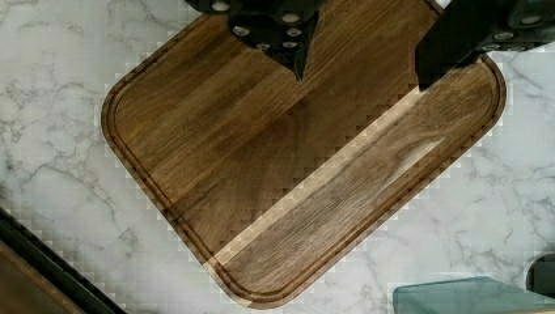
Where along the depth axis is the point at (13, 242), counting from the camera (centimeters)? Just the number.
37.7

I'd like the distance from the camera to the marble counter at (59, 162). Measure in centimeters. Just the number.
46.5

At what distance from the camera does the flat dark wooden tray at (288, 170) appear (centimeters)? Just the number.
44.6

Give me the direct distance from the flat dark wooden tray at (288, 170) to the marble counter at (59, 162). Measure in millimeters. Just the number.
263

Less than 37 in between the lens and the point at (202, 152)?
yep

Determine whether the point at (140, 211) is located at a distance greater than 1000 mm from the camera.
nope

